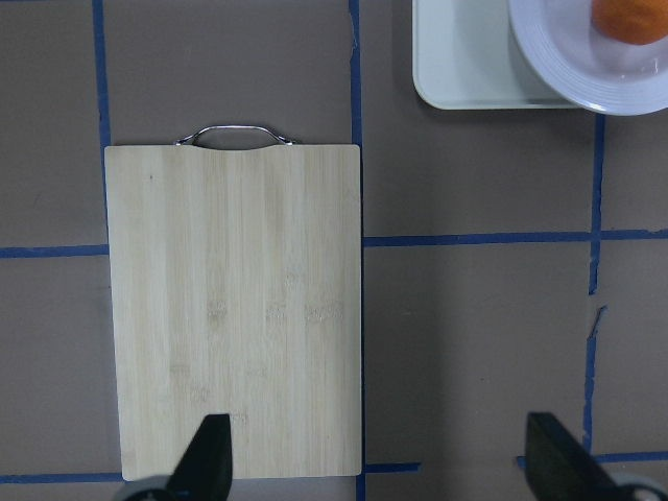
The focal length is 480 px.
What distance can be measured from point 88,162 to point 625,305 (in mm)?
554

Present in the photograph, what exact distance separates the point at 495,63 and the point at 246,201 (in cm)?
27.3

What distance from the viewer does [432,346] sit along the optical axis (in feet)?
1.628

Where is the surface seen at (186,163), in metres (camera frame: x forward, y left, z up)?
(0.454, 0.141, 0.084)

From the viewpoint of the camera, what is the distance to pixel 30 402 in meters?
0.488

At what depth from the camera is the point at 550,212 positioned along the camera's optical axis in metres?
0.486

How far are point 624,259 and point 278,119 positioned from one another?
375 millimetres

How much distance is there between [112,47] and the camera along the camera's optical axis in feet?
1.492

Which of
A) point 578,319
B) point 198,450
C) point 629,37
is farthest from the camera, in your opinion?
point 578,319

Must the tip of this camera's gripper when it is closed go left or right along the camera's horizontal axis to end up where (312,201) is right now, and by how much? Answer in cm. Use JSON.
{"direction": "left", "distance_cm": 3.6}

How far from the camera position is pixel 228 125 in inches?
18.33

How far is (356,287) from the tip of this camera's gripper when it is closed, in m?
0.316

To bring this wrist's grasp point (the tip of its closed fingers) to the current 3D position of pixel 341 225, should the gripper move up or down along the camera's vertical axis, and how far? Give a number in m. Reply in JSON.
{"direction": "up", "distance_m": 0.083}

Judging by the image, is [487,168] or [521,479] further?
[521,479]

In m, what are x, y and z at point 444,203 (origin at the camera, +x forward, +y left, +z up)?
(0.482, -0.107, 0.049)

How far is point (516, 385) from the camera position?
0.501m

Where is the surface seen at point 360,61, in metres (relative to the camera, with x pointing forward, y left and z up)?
(0.465, -0.023, 0.184)

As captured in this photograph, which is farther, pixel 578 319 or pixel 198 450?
pixel 578 319

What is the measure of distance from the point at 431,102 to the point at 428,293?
0.187 metres

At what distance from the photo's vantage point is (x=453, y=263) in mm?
488

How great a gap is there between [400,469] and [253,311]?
229mm

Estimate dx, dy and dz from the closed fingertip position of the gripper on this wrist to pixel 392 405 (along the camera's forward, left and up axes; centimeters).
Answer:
(34.2, -4.6, -10.1)

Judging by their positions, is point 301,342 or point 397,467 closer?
point 301,342

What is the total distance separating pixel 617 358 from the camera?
49.9 cm

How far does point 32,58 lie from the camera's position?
0.453 meters

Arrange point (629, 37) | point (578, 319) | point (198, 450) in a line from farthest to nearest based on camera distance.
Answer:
point (578, 319)
point (629, 37)
point (198, 450)

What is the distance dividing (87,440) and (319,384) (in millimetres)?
247
